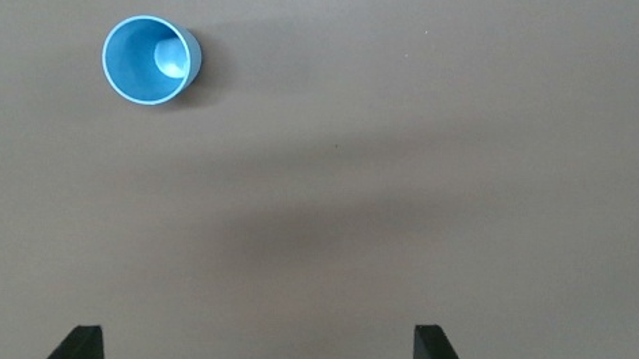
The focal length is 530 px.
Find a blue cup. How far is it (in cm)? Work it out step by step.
Location: (151, 57)
Edge pixels: (133, 101), (166, 21)
Apparent span = sqrt((166 - 133)**2 + (101 - 21)**2) = 87 px
Real span ~ 8.8 cm
Distance from the camera = focal length * real span / apparent span = 530 * 8.8 / 87 = 53.6 cm
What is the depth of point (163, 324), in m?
0.62
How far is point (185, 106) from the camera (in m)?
0.57
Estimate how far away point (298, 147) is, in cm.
57.2
